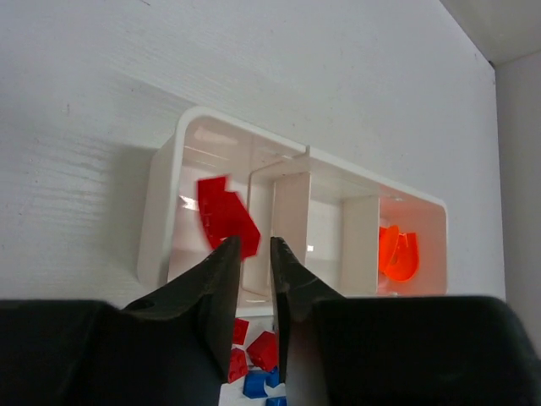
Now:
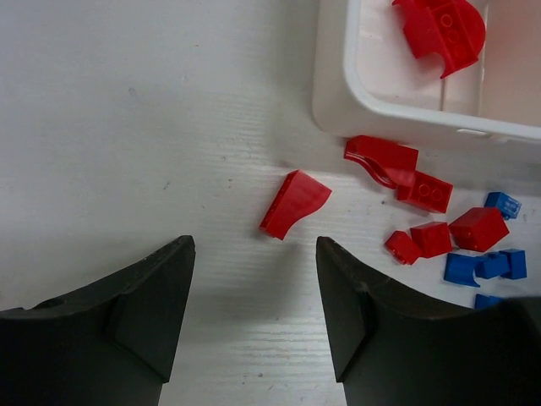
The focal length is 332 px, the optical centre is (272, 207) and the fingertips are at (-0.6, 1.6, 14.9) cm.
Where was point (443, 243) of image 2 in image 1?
[242, 366]
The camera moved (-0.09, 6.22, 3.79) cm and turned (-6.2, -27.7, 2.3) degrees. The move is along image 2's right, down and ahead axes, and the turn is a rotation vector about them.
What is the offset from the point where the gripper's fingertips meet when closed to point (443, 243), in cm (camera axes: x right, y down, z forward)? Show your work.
In image 1: (242, 366)
Lens distortion: small
With the camera's turn undone = (242, 366) rotated by (6.2, 27.7, -2.3) degrees = (414, 332)
Disparity in y = 332 - 243 = 89 px
Pixels from centre = 332 - 207 = 125 px
Depth = (focal length * move down - pixels from centre * move ahead) / disparity = (332 * 6.22 - 125 * 3.79) / 89 = (2065.04 - 473.75) / 89 = 1591.29 / 89 = 17.9 cm
Right of the camera = (x - centre x) * depth / focal length = (443 - 272) * 17.9 / 332 = 9.2 cm
Down from the camera = (y - centre y) * depth / focal length = (243 - 207) * 17.9 / 332 = 1.9 cm
Offset = (right, down, depth) - fingertips = (9.2, 1.9, 17.9) - (-0.6, 1.6, 14.9) = (9.8, 0.3, 3.0) cm
Is that point where the fingertips would close? no
